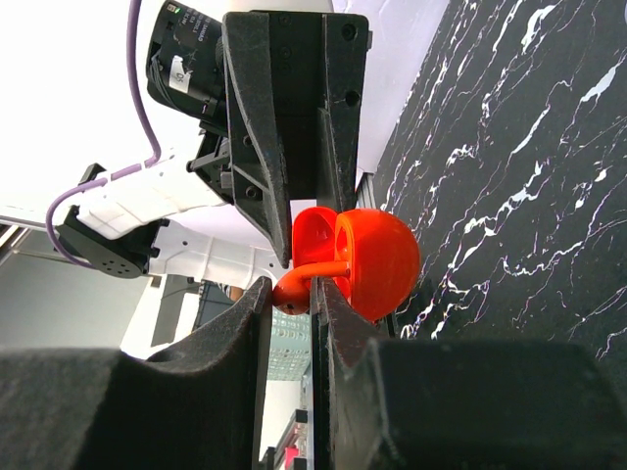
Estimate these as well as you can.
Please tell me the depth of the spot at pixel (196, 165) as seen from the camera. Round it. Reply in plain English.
Depth: 34 cm.

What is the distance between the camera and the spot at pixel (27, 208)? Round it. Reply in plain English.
It's 81 cm away.

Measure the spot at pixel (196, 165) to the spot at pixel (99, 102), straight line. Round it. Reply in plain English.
That's roughly 46 cm.

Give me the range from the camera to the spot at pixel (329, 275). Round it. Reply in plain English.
Depth: 15 cm.

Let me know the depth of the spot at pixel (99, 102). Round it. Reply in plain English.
67 cm, roughly.

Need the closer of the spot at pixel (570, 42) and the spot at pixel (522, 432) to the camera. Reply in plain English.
The spot at pixel (522, 432), it seems.

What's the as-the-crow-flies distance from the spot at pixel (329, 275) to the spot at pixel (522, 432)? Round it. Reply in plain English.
It comes to 12 cm.

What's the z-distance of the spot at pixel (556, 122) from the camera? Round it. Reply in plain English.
That's 30 cm.

